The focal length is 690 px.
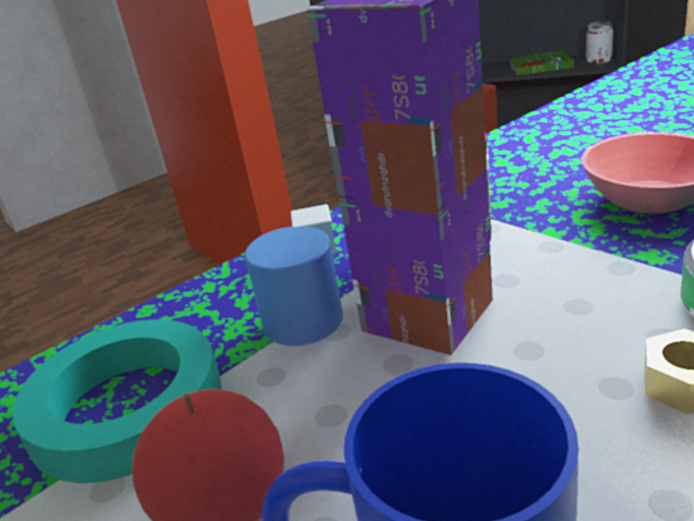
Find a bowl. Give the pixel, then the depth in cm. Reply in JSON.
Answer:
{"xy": [655, 169], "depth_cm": 56.6}

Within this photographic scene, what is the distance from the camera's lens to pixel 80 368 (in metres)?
0.428

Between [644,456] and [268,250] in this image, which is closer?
[644,456]

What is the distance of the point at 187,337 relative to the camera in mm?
428

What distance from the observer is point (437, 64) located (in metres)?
0.335

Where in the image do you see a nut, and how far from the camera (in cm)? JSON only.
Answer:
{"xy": [682, 384], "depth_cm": 33.9}

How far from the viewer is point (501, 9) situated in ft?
7.379

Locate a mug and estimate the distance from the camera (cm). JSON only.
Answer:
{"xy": [447, 475], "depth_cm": 28.0}

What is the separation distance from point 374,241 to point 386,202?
0.029 metres

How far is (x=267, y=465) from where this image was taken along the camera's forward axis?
11.98 inches

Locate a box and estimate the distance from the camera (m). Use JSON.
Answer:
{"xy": [409, 154], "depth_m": 0.356}

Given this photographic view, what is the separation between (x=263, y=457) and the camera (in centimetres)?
30.3

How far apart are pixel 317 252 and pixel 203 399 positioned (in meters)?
0.137

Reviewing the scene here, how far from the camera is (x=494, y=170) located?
0.636 m

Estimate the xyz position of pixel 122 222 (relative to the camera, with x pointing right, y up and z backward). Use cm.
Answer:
(-78.3, 13.1, -243.2)

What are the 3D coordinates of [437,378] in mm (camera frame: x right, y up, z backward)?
(33, -43, -255)

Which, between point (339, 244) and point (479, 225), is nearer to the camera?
point (479, 225)

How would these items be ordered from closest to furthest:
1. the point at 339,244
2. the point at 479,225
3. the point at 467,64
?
the point at 467,64 → the point at 479,225 → the point at 339,244

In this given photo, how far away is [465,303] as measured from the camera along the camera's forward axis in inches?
16.38

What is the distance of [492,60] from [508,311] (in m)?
2.063

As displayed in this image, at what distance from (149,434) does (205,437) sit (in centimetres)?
2.8
